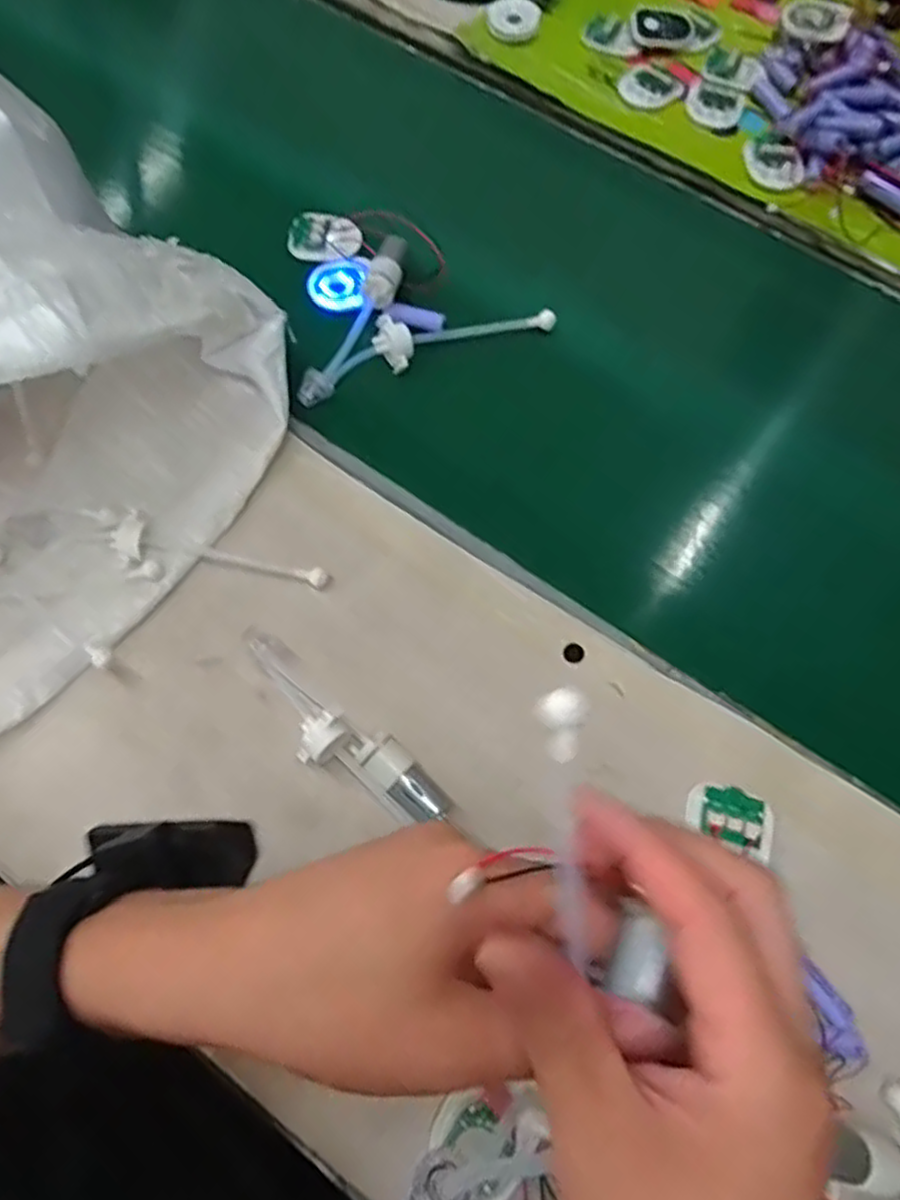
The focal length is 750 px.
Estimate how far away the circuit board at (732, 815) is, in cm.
43.4
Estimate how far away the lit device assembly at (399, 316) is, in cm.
60.4
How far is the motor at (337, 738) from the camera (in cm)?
44.2
